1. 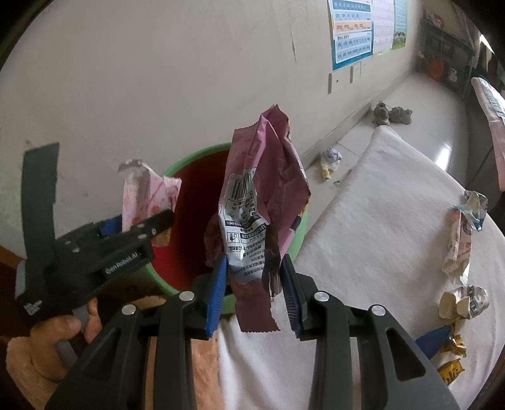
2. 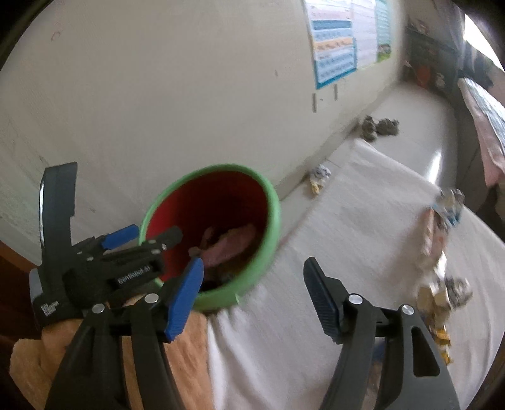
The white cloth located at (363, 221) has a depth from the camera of 25 centimetres.
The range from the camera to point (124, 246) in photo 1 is 10 centimetres.
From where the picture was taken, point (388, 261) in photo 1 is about 19 centimetres away.
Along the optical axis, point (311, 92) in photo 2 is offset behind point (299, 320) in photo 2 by 37 centimetres.
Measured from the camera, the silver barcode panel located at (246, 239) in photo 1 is 11 centimetres away.
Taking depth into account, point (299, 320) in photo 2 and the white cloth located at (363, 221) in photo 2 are 17 centimetres apart.
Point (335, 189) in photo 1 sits 74 centimetres from the camera.
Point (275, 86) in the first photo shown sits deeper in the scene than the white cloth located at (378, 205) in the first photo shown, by 20 centimetres.
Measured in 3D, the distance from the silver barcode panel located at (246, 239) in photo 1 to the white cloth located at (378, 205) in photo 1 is 21 centimetres.
